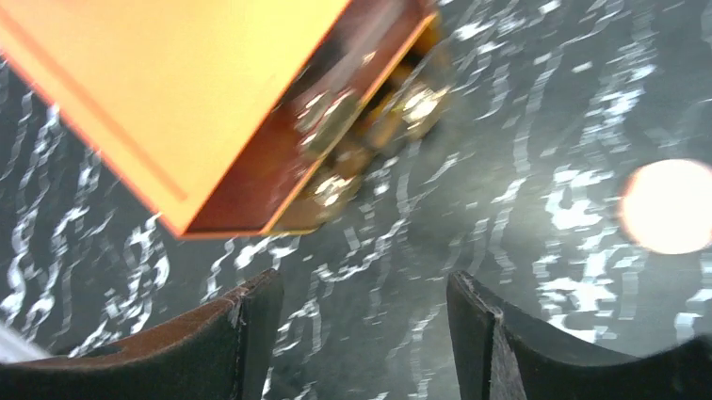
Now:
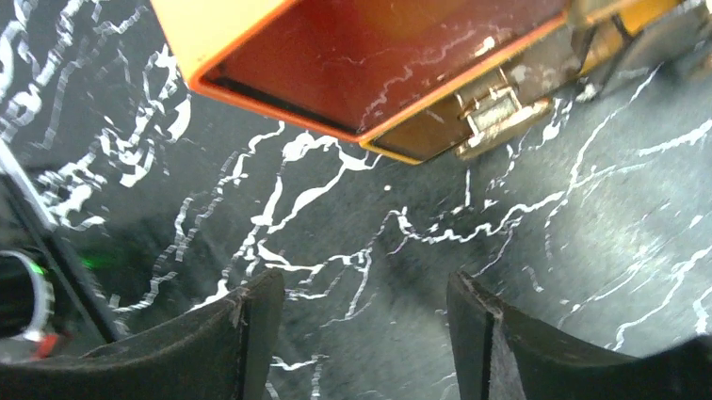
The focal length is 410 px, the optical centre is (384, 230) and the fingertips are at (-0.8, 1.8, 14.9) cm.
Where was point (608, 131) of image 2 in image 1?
[412, 175]
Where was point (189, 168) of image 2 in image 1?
[179, 299]
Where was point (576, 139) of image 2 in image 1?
[398, 186]
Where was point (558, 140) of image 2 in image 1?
[389, 191]
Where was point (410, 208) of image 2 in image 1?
[326, 264]
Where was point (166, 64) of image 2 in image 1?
[139, 240]
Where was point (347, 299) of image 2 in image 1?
[313, 337]
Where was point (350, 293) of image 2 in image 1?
[313, 332]
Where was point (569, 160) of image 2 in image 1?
[400, 198]
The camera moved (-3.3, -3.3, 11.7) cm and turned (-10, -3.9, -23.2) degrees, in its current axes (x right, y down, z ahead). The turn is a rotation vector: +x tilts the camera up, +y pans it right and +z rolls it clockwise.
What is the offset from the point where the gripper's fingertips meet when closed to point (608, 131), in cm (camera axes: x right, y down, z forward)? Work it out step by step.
In image 1: (412, 175)
Lens distortion: small
Corrected for the turn = (412, 175) rotated by (10, 3.9, 23.2) degrees = (476, 123)
Shift in x = 476 - 608 = -132 px
Pixels from centre = 476 - 384 = 92 px
Depth = (focal length * move right - pixels from centre * move ahead) / shift = (410 * (-3.3) - 92 * 11.7) / (-132) = (-1353 - 1076.4) / (-132) = -2429.4 / (-132) = 18.4 cm
Right of the camera: about 10.2 cm
Down from the camera: about -4.5 cm
From the fingertips = (right, down, depth) - fingertips = (10.2, -4.5, 18.4) - (-0.8, 1.8, 14.9) = (11.0, -6.3, 3.5) cm
Between the fingers? no
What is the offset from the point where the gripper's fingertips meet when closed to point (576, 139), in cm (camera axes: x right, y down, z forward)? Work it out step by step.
In image 1: (398, 186)
Lens distortion: small
Corrected for the turn = (398, 186) rotated by (10, 3.9, 23.2) degrees = (458, 128)
Shift in x = 458 - 576 = -118 px
Pixels from centre = 458 - 384 = 74 px
Depth = (focal length * move right - pixels from centre * move ahead) / shift = (410 * (-3.3) - 74 * 11.7) / (-118) = (-1353 - 865.8) / (-118) = -2218.8 / (-118) = 18.8 cm
Right of the camera = (x - centre x) * depth / focal length = (576 - 384) * 18.8 / 410 = 8.8 cm
Down from the camera = (y - centre y) * depth / focal length = (139 - 230) * 18.8 / 410 = -4.2 cm
From the fingertips = (right, down, depth) - fingertips = (8.8, -4.2, 18.8) - (-0.8, 1.8, 14.9) = (9.6, -6.0, 3.9) cm
Between the fingers? no
